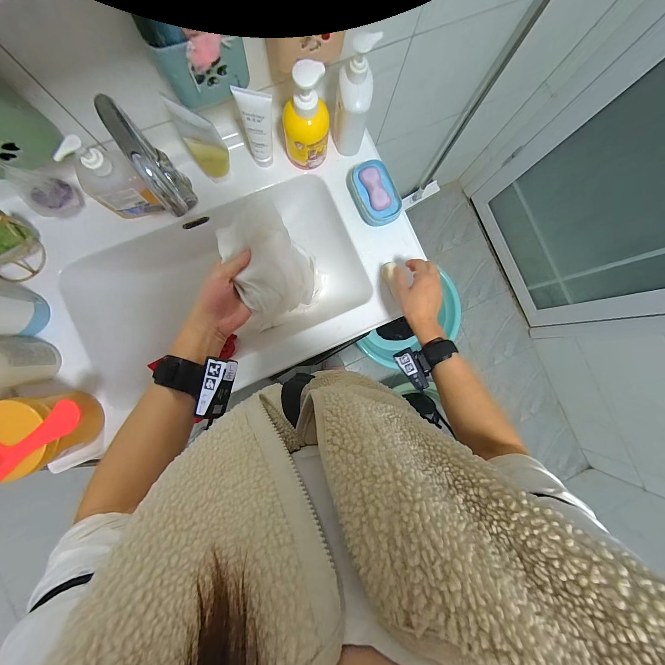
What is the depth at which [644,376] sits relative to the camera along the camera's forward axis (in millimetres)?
1025

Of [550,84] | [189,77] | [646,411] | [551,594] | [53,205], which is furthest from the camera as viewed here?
[646,411]

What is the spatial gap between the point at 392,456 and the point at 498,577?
8.0 cm

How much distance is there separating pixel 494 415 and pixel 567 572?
0.26 metres

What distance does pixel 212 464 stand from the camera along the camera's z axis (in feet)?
0.76

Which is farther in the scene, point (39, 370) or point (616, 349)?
point (616, 349)

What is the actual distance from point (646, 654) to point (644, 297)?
1.28m

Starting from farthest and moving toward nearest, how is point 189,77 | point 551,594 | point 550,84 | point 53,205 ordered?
point 550,84 > point 53,205 > point 189,77 > point 551,594

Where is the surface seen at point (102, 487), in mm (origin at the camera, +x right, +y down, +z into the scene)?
(-219, 147, 276)

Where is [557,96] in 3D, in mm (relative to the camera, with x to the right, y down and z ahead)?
(718, -751, 925)

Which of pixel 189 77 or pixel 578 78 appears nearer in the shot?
pixel 189 77

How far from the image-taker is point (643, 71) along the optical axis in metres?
0.76

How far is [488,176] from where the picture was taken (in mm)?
1273

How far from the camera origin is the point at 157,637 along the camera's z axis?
147mm

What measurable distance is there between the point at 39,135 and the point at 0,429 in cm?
40.8

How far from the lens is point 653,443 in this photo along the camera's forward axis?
1083 mm

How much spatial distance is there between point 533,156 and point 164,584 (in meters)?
1.49

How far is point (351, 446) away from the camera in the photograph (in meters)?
0.20

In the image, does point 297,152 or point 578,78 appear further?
point 578,78

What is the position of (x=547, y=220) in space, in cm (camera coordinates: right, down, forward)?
(85.2, -44.5, 115.0)

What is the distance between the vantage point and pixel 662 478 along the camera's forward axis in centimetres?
109.9

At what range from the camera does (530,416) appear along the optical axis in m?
1.41

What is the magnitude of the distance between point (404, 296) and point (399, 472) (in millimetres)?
344
